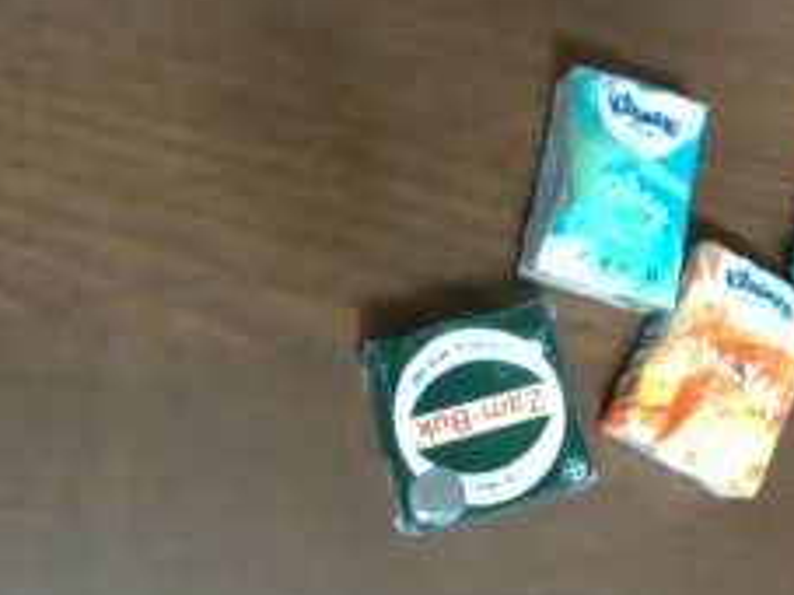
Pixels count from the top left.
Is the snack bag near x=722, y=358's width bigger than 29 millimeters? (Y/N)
Y.
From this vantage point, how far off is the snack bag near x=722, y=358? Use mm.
The snack bag near x=722, y=358 has a depth from the camera of 376 millimeters.
